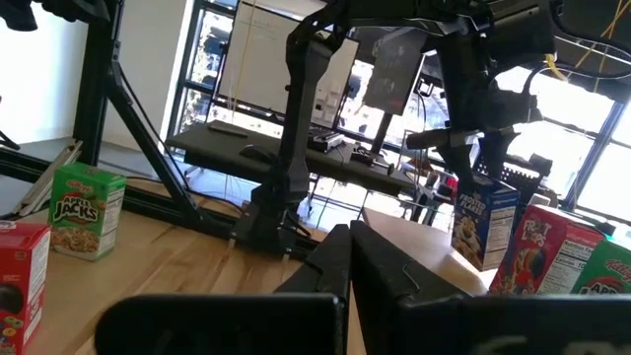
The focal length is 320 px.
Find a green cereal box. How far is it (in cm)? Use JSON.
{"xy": [89, 188], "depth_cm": 42.2}
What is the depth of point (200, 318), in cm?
3.5
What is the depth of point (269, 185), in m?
0.60
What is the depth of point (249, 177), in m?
0.96
